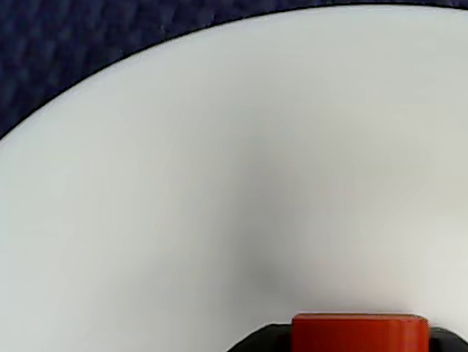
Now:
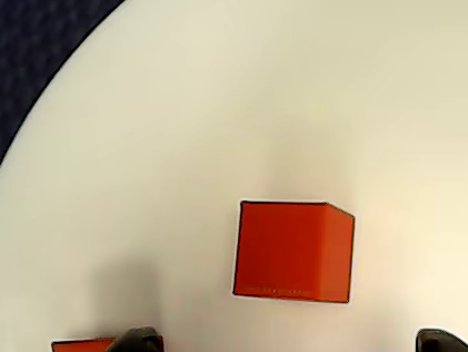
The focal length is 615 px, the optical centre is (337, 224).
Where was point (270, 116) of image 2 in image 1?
[70, 351]
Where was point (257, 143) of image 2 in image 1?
out of view
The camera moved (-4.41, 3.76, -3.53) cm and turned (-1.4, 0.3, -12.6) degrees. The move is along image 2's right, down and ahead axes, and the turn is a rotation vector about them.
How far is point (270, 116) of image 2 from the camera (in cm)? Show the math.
In image 1: (70, 351)
Lens distortion: too large to triangulate
Depth by eye ≈ 15.0 cm
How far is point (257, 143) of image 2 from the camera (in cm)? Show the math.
In image 1: out of view, so can't triangulate
Depth by eye ≈ 15.0 cm
